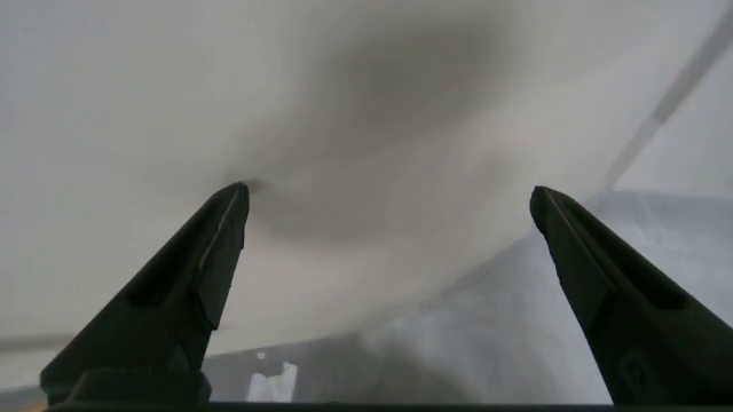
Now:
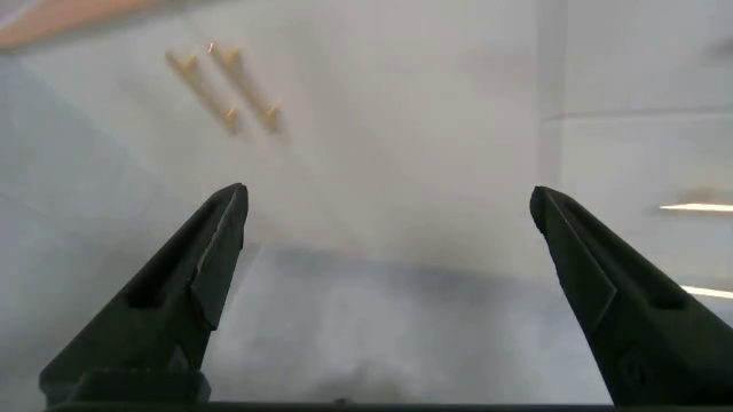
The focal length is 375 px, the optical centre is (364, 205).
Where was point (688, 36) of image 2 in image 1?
out of view
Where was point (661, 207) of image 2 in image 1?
out of view
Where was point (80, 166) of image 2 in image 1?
out of view
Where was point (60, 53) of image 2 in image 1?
out of view
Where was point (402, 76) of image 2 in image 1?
out of view
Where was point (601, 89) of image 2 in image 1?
out of view
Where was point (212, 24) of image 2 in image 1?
out of view
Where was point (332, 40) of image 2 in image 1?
out of view
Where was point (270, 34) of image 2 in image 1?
out of view
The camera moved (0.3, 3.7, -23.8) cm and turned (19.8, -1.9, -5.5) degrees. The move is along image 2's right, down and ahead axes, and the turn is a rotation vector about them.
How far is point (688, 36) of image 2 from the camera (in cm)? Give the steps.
Same point in image 1: out of view, so can't triangulate
Estimated depth ≈ 27.6 cm
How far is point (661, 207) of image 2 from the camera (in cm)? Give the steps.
Same point in image 1: out of view, so can't triangulate
Estimated depth ≈ 41.6 cm
